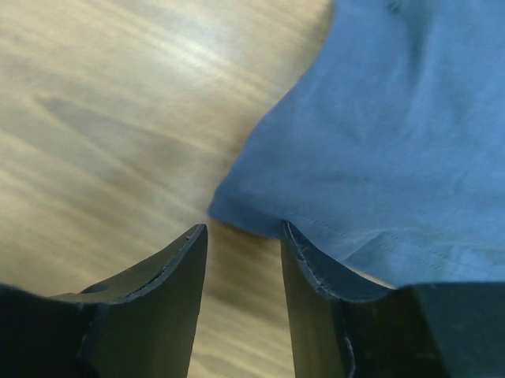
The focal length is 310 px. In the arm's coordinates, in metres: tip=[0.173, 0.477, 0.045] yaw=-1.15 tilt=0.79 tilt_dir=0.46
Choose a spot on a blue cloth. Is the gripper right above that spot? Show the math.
Blue cloth: at (379, 155)
Going straight down, the gripper lands at: (244, 226)
Error right in the image ≈ 0.068 m
Error up in the image ≈ 0.035 m
Image right, in the arm's axes = (cos(yaw), sin(yaw)) = (cos(-1.15), sin(-1.15)) = (0.408, -0.913)
Image up, in the arm's axes = (-sin(yaw), cos(yaw)) = (0.913, 0.408)
Move = error right × image right + error up × image up = 0.068 × (0.408, -0.913) + 0.035 × (0.913, 0.408) = (0.060, -0.048) m
Goal = tip + move = (0.173, 0.477) + (0.060, -0.048) = (0.233, 0.429) m
Distance to move = √(0.060² + (-0.048)²) = 0.077 m
Lined up (within 0.02 m)? 0.077 ≥ 0.02, so no
